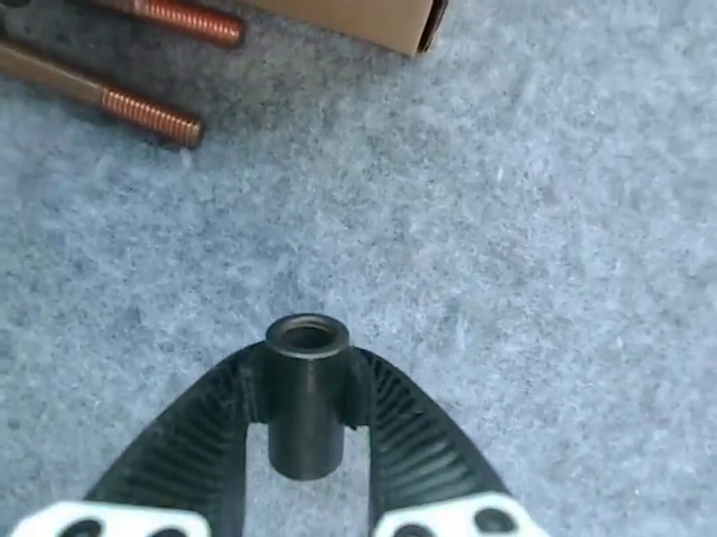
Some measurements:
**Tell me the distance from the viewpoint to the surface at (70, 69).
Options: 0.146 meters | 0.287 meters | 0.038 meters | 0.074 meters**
0.146 meters

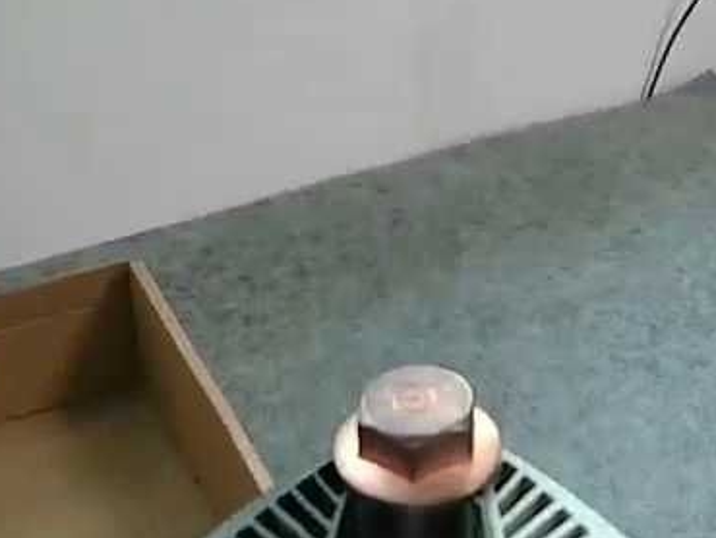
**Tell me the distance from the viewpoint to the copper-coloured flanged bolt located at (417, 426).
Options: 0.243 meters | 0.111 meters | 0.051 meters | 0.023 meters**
0.111 meters

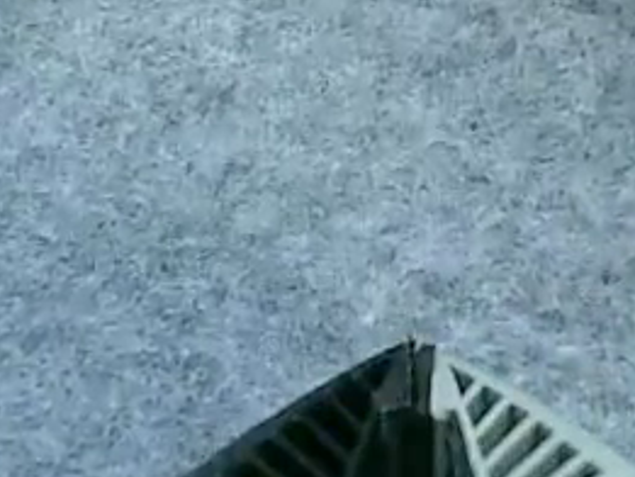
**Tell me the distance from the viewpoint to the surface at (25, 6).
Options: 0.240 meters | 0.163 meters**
0.163 meters

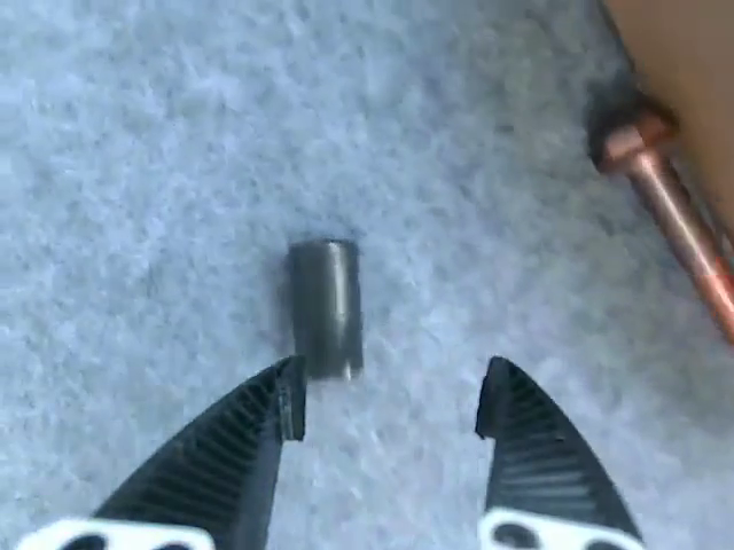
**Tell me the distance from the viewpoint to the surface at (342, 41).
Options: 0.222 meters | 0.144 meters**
0.144 meters

